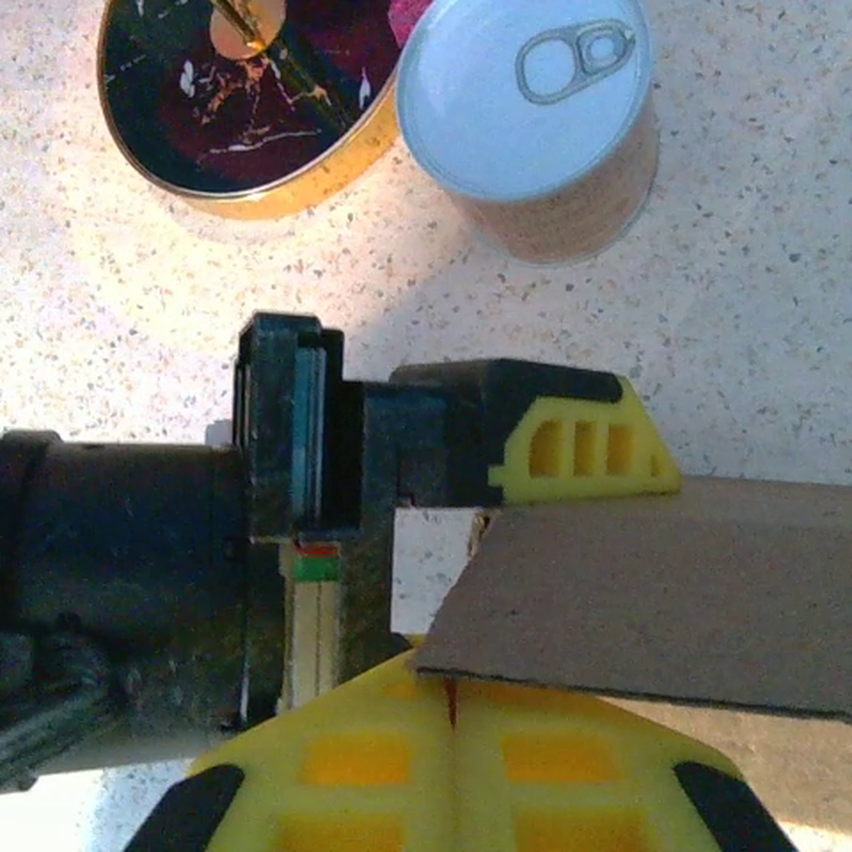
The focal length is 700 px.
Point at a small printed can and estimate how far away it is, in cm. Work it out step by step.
Position in the image: (524, 96)
Edge pixels: (402, 132), (657, 132)
Span in the image = 657 - 402 = 255 px
Real span ≈ 7.8 cm
Depth = focal length × real span / span in the image = 700 × 7.8 / 255 = 21.4 cm
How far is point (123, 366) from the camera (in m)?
0.31
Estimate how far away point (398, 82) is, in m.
0.21
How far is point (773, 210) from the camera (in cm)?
23.2
